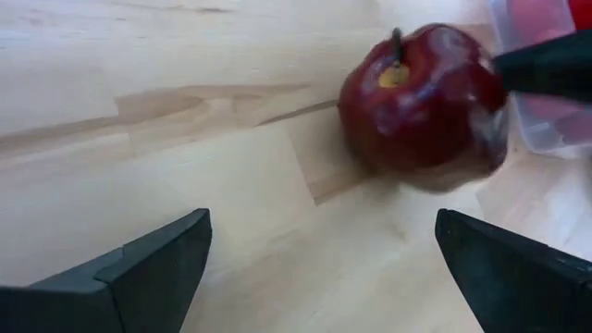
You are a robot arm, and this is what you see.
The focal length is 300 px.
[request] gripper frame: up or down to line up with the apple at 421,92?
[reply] Up.
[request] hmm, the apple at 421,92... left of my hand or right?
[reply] Right.
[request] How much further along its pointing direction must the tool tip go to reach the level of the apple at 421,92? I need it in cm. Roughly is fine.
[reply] ~2 centimetres.
